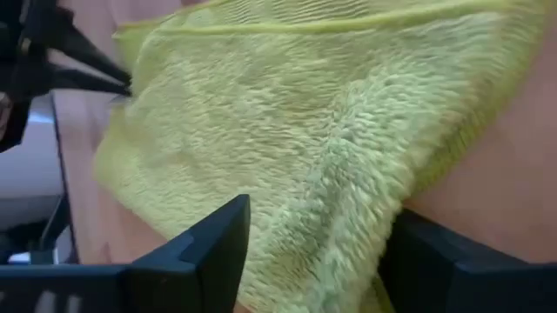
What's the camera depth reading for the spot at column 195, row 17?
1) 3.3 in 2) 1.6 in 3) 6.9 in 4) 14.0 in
3
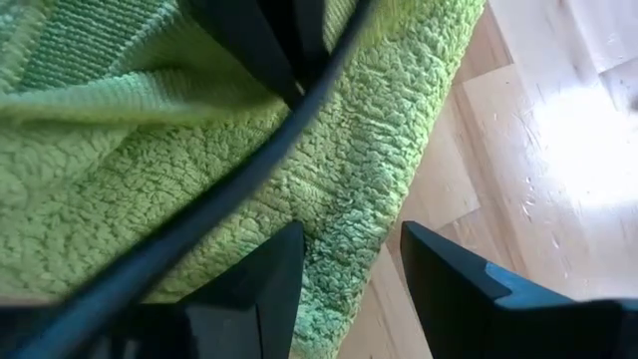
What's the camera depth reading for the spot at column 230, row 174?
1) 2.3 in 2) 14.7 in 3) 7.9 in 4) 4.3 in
4
